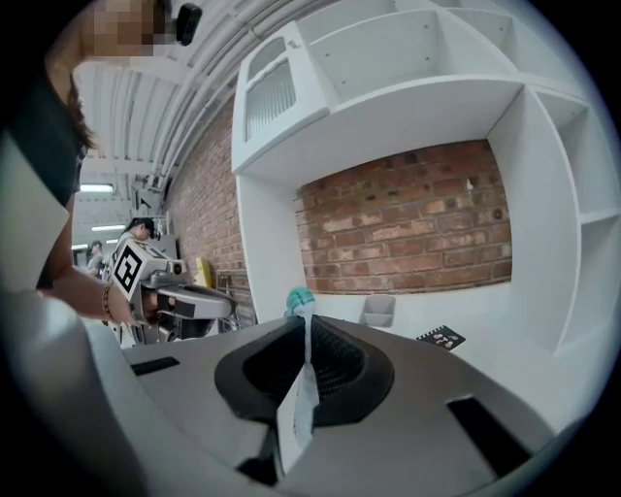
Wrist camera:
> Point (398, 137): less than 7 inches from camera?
no
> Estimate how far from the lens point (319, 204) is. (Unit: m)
around 0.584 meters
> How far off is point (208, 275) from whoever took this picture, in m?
around 1.101 meters
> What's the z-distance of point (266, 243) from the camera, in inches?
around 16.9 inches
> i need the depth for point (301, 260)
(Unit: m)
around 0.566 meters
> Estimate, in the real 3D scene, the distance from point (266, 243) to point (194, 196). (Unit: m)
around 1.558 meters
